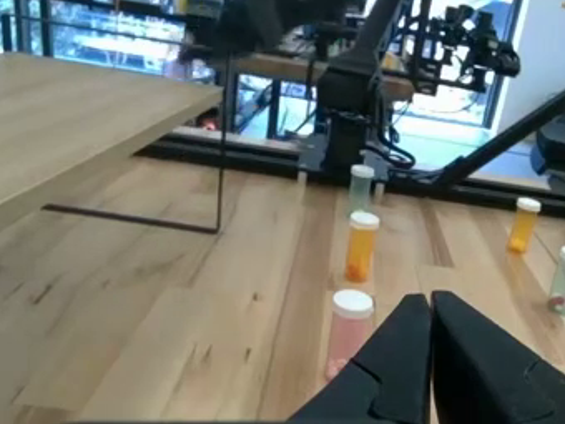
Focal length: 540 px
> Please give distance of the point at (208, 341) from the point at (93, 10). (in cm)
A string stretched from the point at (208, 341) to the point at (93, 10) would measure 448.4 cm.
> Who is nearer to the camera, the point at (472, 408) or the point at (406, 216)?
Checking the point at (472, 408) against the point at (406, 216), the one with less depth is the point at (472, 408).
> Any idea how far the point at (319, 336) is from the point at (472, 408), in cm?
As the crow flies, the point at (319, 336) to the point at (472, 408) is 35.2 cm.
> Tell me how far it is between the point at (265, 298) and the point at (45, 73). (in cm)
As the crow flies, the point at (265, 298) to the point at (45, 73) is 25.0 cm.
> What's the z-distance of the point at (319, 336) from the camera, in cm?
In camera coordinates, the point at (319, 336) has a depth of 41.4 cm.
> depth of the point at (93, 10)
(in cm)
The depth of the point at (93, 10) is 436.6 cm.
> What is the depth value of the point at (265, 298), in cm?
Relative to the camera, the point at (265, 298) sits at a depth of 45.8 cm.
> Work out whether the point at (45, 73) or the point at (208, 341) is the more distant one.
Comparing the point at (208, 341) and the point at (45, 73), the more distant object is the point at (45, 73).
